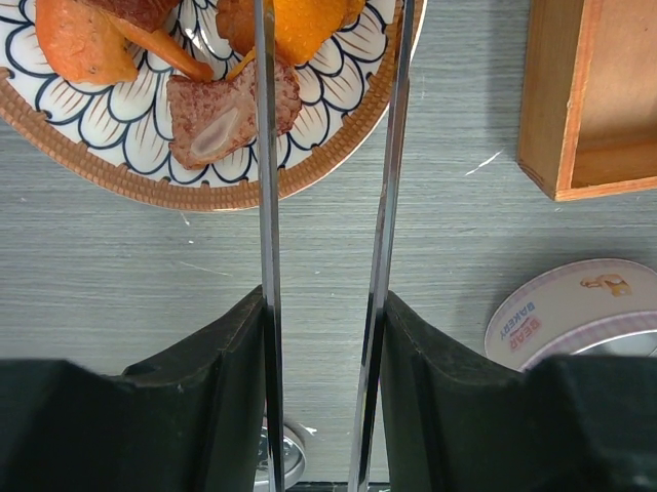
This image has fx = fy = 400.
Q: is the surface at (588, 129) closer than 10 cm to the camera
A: no
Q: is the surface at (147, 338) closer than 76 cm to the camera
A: yes
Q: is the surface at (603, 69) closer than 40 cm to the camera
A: yes
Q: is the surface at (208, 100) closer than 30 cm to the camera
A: yes
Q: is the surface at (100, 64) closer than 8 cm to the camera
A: no
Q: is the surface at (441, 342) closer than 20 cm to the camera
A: yes
